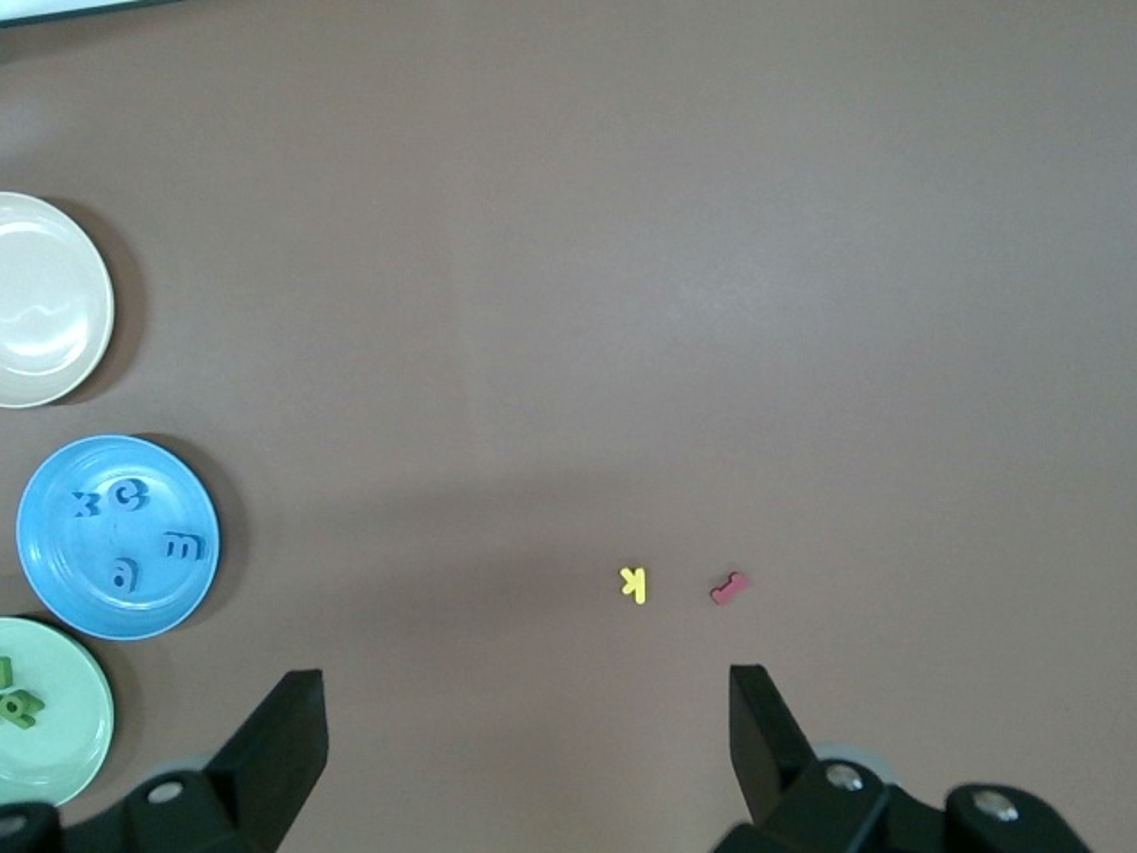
From the lens, the blue plate located at (x=116, y=523) is about 666 millimetres away.
The width across the blue plate located at (x=116, y=523) works out to 194 millimetres.
